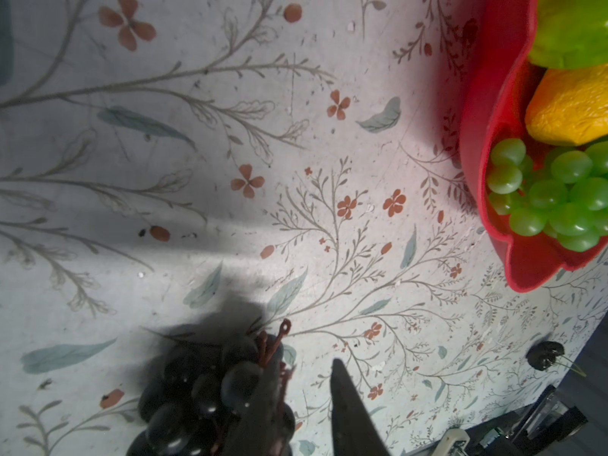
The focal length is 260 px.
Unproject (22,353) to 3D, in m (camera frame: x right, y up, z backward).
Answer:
(-0.112, -0.047, -0.102)

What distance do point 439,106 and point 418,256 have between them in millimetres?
95

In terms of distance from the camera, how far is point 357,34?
11.4cm

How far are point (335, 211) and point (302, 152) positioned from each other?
37 millimetres

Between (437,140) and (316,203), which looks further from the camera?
(437,140)

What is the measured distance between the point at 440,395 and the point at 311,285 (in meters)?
0.259

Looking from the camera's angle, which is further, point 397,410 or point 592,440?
point 592,440

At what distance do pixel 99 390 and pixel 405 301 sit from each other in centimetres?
19.6

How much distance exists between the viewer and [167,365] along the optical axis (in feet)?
0.393

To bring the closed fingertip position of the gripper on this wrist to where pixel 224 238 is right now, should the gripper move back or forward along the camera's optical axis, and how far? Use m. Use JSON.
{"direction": "forward", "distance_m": 0.027}

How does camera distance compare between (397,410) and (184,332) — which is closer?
(184,332)

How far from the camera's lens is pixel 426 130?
150 mm

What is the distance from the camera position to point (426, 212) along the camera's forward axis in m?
0.175

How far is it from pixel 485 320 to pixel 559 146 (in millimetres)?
182

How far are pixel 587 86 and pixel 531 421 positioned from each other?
0.627 m

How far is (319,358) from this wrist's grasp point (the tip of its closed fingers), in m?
0.095

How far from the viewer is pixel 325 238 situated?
0.146 meters

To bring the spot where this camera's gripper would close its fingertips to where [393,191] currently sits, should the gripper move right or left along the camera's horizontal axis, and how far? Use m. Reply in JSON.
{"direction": "right", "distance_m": 0.055}

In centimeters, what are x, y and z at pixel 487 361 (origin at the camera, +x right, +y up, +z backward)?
(23.3, -15.8, -32.4)

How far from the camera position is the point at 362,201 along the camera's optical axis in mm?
148

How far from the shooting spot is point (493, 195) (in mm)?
177

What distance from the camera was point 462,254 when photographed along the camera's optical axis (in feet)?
0.700

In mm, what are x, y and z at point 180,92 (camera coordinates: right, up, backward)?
(-45, 47, -94)

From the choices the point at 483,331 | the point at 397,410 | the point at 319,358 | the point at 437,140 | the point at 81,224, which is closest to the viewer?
the point at 81,224

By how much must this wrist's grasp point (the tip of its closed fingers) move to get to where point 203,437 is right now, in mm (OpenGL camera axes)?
(-42, -33, -15)

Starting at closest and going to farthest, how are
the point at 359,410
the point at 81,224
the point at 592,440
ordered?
the point at 359,410, the point at 81,224, the point at 592,440

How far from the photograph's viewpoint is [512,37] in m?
0.098
